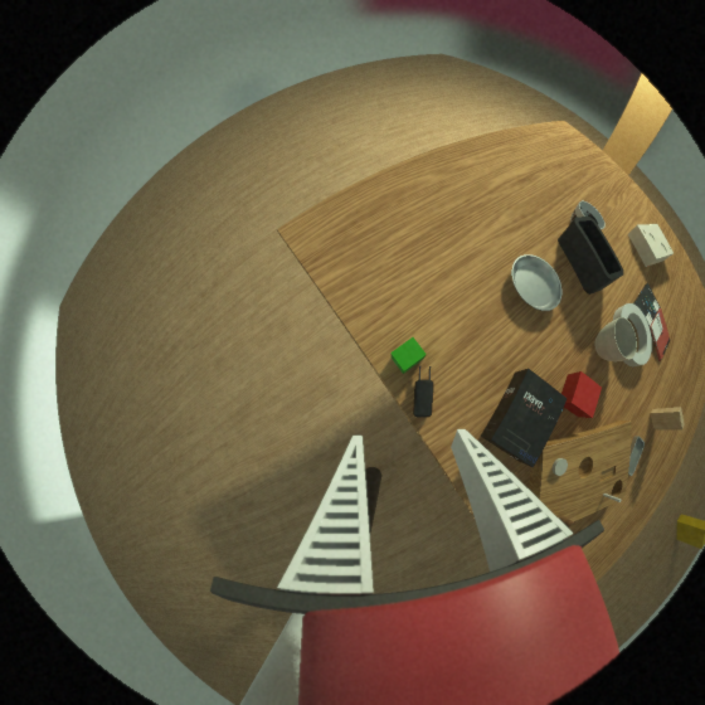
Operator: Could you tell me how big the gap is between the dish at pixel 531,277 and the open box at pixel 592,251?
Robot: 6.8 centimetres
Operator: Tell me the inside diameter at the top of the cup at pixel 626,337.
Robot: 6.2 centimetres
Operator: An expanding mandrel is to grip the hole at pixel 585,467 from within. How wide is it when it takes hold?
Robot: 3.2 centimetres
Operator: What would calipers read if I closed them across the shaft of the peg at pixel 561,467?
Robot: 2.3 centimetres
